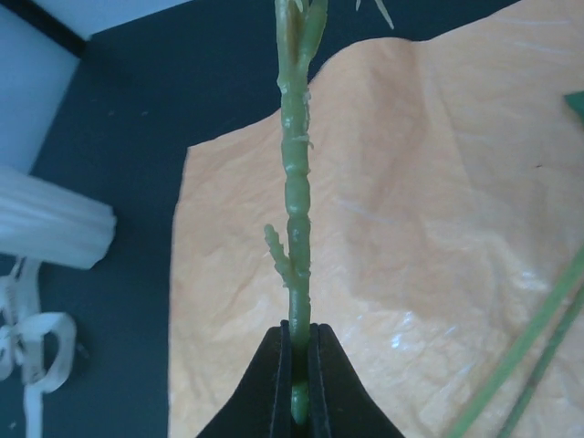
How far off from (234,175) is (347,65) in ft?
0.466

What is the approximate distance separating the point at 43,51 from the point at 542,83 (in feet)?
2.585

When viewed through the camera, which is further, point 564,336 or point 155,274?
point 155,274

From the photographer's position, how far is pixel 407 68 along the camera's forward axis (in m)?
0.276

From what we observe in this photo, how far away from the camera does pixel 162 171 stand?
0.413 m

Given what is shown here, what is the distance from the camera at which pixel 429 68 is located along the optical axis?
0.277 m

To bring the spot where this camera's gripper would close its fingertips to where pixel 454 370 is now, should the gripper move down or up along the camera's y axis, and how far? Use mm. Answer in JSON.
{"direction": "down", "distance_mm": 54}

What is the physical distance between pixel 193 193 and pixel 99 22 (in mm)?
479

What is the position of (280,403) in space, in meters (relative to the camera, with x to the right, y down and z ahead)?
(-0.001, 0.031, 0.061)

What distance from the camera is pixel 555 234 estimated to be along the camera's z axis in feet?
0.664

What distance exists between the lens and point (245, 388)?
6.1cm

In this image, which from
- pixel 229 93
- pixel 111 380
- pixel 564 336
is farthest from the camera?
pixel 229 93

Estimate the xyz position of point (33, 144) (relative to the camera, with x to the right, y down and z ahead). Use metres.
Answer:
(-0.478, -0.142, 0.662)

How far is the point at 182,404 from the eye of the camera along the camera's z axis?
0.295 m

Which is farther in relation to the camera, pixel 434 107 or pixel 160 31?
pixel 160 31

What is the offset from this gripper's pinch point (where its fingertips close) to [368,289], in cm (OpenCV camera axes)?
(5.0, 1.3, 14.0)

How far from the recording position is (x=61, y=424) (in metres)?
0.366

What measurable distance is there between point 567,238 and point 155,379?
0.332 meters

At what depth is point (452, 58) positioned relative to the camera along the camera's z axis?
0.270 meters

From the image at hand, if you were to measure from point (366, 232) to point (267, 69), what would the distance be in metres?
0.226

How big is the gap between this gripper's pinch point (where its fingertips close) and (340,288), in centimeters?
15.1

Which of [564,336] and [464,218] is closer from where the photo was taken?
[564,336]

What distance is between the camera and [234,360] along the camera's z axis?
28.5 cm

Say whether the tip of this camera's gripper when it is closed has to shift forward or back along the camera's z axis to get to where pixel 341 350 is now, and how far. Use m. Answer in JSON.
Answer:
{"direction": "back", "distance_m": 0.021}

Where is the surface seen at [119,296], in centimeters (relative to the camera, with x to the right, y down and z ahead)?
(-18.2, 8.2, 38.3)

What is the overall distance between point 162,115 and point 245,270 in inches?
10.35

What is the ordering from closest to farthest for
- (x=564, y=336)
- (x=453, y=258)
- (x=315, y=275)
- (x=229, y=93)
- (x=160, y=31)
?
(x=564, y=336)
(x=453, y=258)
(x=315, y=275)
(x=229, y=93)
(x=160, y=31)
